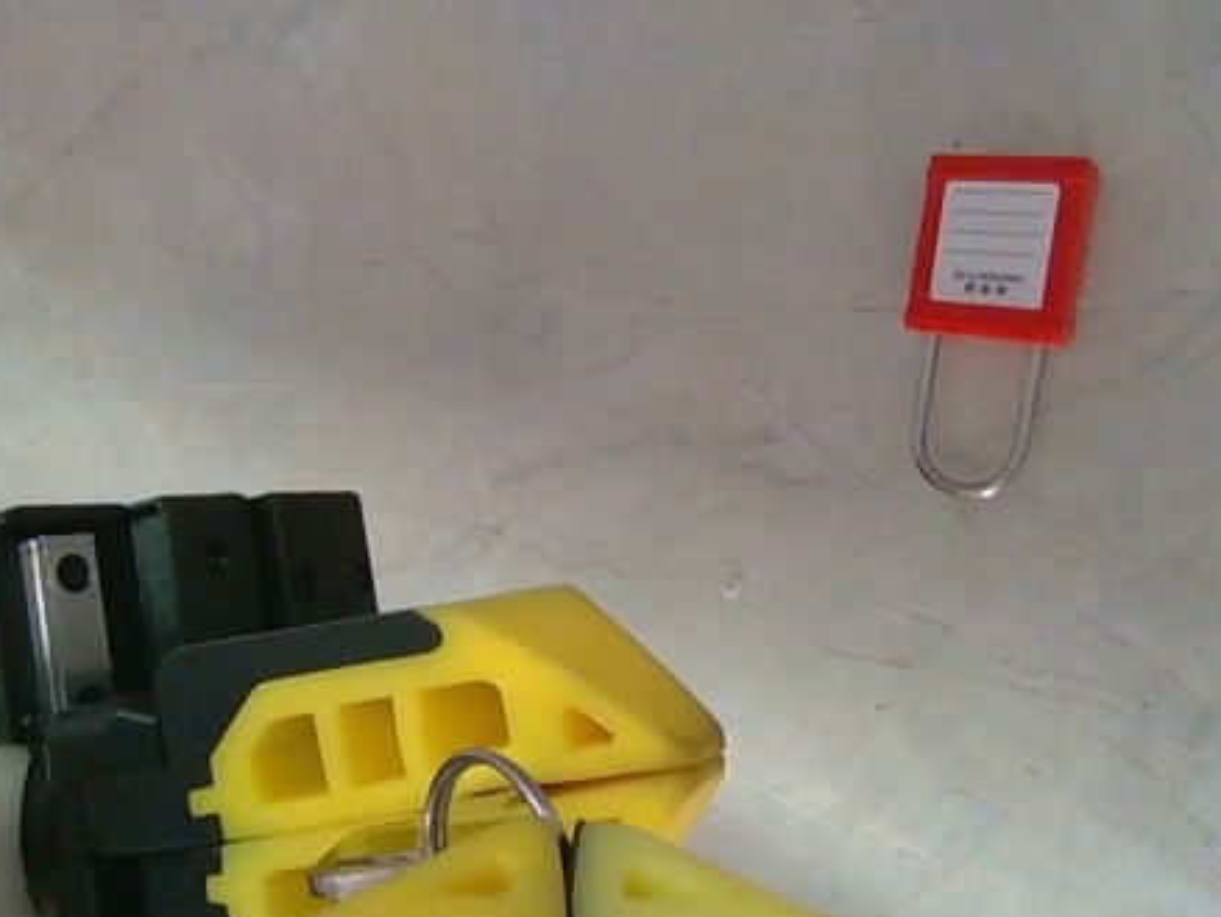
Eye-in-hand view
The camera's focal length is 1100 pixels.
The small square red plastic padlock lies at roughly 26.8 centimeters from the camera.
Measured across, the small square red plastic padlock comes to 4.0 centimeters.
The maximum extent of the small square red plastic padlock is roughly 8.9 centimeters.
